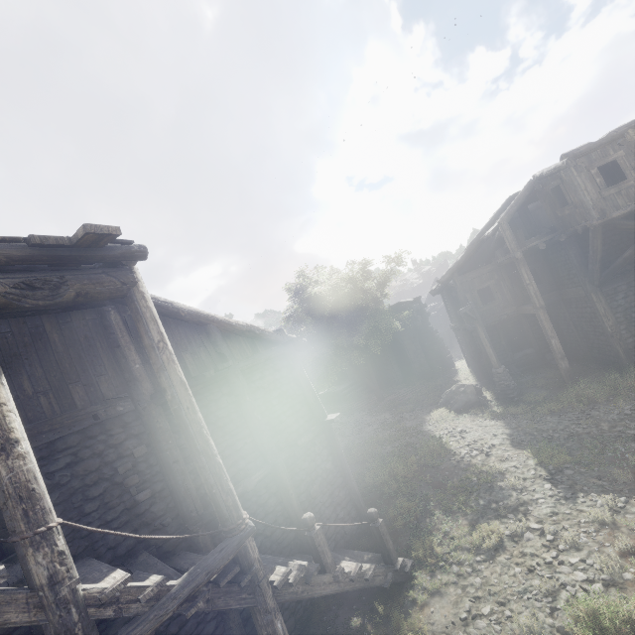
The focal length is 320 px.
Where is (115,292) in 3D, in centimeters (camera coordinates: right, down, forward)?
(-354, -44, 556)

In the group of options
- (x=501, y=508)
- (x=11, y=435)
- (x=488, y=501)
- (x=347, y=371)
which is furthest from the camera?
(x=347, y=371)

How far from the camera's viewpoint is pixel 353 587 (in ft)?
21.8

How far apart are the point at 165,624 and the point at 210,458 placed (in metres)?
3.51

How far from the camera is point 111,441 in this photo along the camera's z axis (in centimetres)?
653

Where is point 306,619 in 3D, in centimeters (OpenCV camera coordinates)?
(-28, 747, 785)

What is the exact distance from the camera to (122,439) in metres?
6.68

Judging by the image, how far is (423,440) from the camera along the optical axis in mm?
13375

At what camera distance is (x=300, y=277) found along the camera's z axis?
2308 centimetres

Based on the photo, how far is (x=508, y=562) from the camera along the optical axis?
7.32 m

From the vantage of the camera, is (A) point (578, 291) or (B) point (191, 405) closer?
(B) point (191, 405)

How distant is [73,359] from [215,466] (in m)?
3.83

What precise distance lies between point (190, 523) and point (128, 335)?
441 centimetres

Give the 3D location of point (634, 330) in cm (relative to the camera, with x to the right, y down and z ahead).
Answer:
(1402, 59, 1405)

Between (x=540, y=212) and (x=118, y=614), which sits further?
(x=540, y=212)

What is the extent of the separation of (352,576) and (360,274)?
64.1ft

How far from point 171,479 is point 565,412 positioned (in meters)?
14.4

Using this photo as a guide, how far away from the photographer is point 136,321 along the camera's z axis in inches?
226

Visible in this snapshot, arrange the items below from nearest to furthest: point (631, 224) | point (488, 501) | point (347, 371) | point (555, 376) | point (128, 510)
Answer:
point (128, 510)
point (488, 501)
point (631, 224)
point (555, 376)
point (347, 371)

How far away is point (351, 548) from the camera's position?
962 centimetres

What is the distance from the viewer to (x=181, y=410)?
5594mm

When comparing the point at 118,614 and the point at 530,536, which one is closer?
the point at 118,614

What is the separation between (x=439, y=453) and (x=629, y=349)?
10.0m
